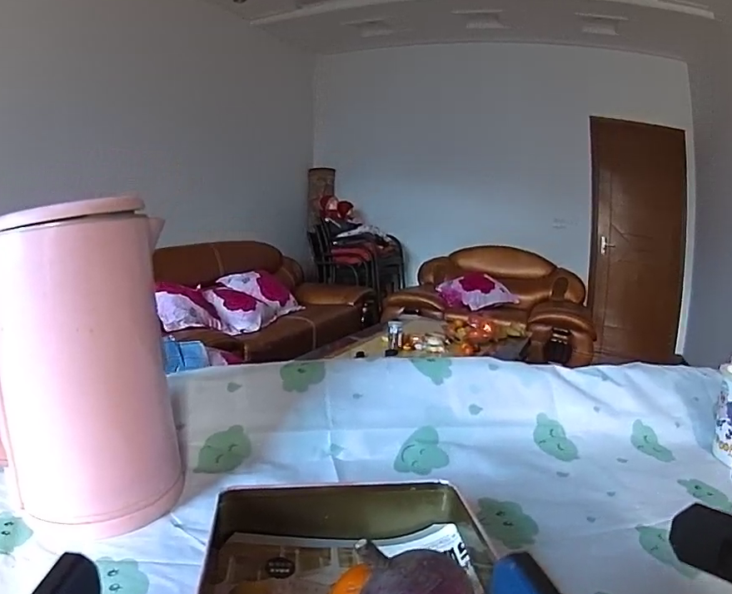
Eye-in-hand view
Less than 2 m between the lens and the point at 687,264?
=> no
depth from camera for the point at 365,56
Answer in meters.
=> 4.64 m
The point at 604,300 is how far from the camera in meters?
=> 4.11 m
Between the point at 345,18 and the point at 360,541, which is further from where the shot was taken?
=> the point at 345,18
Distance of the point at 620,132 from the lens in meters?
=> 3.92 m
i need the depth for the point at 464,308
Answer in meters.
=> 3.58 m
